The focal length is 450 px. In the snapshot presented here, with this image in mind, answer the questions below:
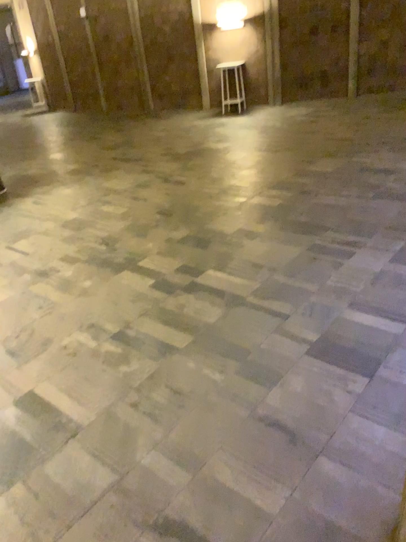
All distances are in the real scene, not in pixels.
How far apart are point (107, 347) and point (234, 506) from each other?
5.27ft

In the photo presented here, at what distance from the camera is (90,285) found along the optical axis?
169 inches

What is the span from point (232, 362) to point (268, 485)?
0.96 meters

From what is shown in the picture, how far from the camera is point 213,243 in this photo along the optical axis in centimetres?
482

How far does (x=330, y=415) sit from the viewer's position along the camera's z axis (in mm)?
2551

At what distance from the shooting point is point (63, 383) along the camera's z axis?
3061mm

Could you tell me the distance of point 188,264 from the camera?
14.6 ft

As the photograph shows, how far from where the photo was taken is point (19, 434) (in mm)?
2703

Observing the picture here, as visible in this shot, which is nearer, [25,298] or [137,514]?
[137,514]

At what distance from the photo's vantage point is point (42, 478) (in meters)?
2.39

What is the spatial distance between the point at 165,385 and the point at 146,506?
854 millimetres

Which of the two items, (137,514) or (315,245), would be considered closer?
(137,514)

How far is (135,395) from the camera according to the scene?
288cm

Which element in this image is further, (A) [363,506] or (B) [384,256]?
(B) [384,256]

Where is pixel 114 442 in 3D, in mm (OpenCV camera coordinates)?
(-499, 1006, 2551)

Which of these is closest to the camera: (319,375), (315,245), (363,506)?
(363,506)

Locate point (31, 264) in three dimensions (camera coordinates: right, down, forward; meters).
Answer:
(-1.86, 0.00, 4.90)

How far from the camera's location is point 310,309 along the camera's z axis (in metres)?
3.51

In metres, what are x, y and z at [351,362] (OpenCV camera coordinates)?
(0.97, 0.63, 2.92)

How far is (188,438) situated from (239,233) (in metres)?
2.84

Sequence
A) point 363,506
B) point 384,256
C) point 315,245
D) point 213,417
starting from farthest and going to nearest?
point 315,245 > point 384,256 > point 213,417 > point 363,506

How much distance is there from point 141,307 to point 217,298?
2.15 ft

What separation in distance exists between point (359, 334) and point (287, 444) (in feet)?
3.60
